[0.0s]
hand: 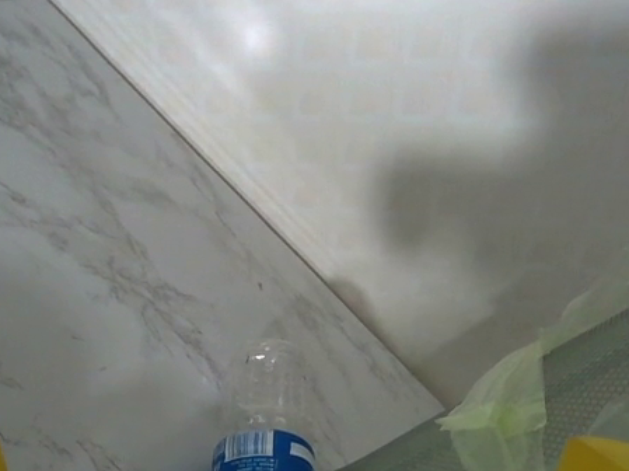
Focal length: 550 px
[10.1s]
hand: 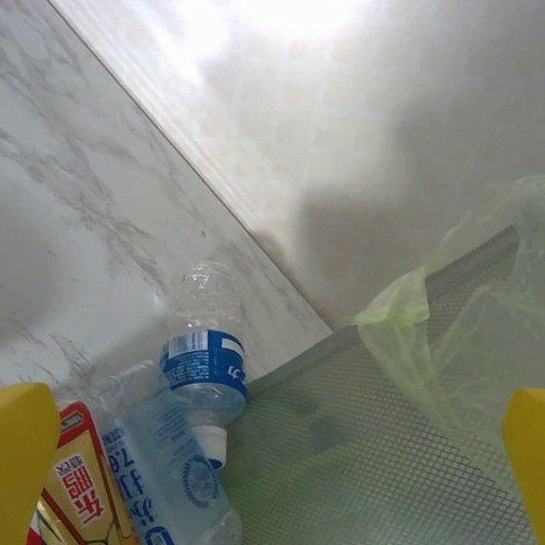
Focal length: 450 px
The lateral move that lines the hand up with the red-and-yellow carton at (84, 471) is 88 mm left.
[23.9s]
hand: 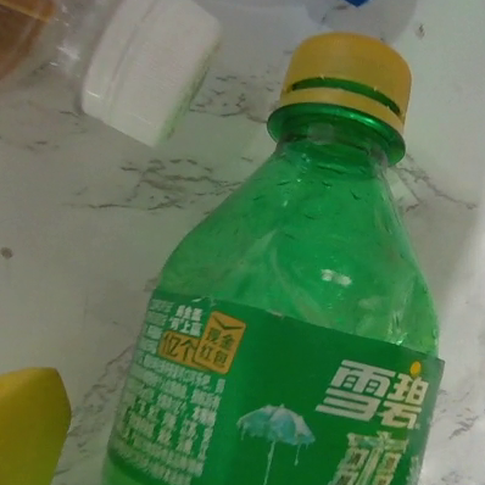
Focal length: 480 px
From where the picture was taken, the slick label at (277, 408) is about 72 mm away.
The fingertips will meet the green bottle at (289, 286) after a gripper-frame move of 3 mm left, 28 mm up and 3 mm back.
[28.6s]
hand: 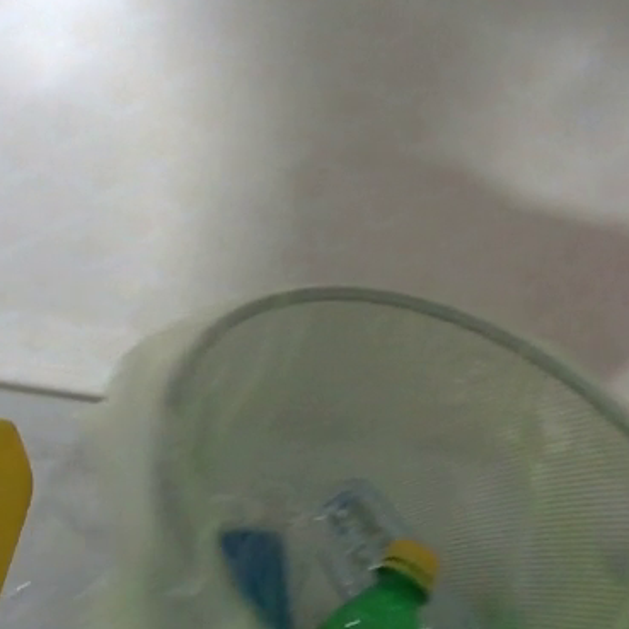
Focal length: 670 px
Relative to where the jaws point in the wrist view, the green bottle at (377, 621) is 250 mm down.
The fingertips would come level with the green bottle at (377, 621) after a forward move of 128 mm.
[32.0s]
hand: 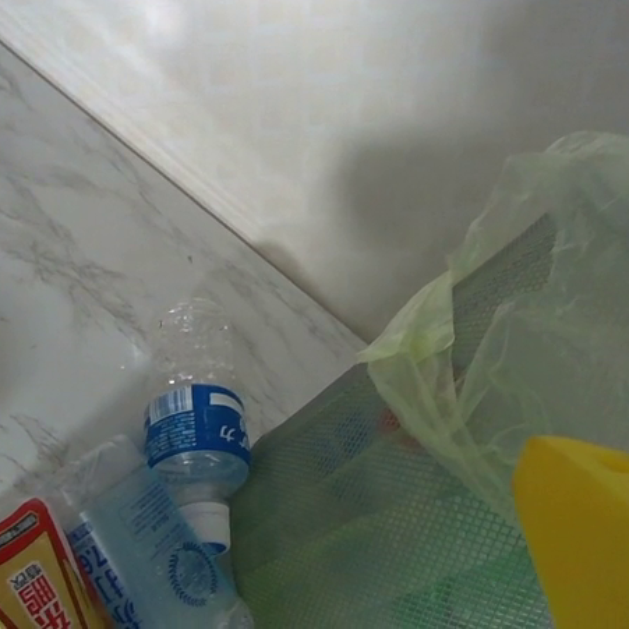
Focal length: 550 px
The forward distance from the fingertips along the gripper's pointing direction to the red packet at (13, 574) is 57 mm.
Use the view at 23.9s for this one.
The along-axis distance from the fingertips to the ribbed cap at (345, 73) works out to 36 mm.
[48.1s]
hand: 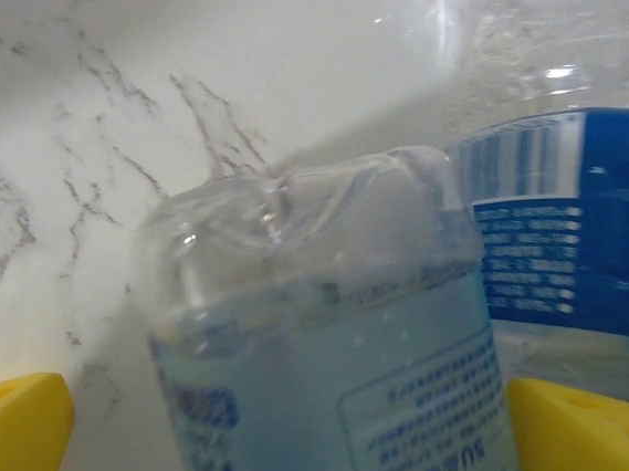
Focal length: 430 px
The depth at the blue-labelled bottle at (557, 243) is 84 mm.
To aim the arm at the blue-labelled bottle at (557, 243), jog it 54 mm right and 35 mm up.
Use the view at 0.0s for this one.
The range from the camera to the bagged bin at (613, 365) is 229 mm.
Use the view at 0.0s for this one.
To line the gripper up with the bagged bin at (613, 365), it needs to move 140 mm right.
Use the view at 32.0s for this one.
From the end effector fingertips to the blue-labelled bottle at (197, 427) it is 225 mm.
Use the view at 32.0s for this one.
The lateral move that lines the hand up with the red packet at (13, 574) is 86 mm left.
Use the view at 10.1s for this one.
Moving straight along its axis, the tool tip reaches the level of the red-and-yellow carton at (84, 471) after 58 mm.
